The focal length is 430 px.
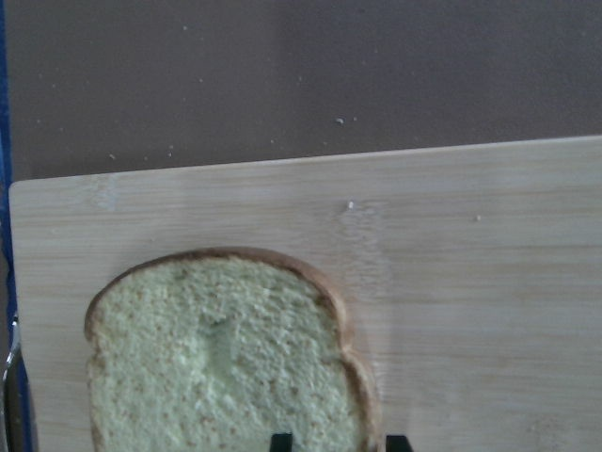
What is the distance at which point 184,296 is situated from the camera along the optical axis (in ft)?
0.539

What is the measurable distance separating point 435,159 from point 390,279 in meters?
0.046

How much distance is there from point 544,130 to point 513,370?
0.286 ft

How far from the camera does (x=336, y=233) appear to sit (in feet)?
0.543

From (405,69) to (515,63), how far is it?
0.039 meters

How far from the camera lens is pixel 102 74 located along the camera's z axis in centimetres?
20.4

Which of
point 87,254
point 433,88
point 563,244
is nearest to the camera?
point 563,244

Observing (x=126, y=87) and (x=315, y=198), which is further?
(x=126, y=87)

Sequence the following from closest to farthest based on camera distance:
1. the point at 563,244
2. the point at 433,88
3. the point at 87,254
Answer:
the point at 563,244 → the point at 433,88 → the point at 87,254

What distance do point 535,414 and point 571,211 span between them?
0.073 metres

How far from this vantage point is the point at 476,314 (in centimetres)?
15.6

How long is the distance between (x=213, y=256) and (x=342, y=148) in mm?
68

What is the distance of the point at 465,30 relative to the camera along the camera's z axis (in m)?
0.164

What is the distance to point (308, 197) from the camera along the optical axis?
0.549ft

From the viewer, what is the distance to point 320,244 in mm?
168

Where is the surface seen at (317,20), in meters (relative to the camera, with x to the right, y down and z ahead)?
(0.006, -0.083, 0.177)

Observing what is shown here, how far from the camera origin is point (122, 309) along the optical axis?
0.559 ft

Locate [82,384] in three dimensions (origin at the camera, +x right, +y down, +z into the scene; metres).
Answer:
(-0.101, 0.074, 0.200)

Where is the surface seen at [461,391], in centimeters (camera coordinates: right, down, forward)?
(5.8, 6.1, 15.9)

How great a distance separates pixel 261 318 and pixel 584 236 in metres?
0.114

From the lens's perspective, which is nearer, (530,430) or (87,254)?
(530,430)

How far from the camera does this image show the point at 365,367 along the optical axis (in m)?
0.166

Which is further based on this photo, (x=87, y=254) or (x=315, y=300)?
(x=87, y=254)
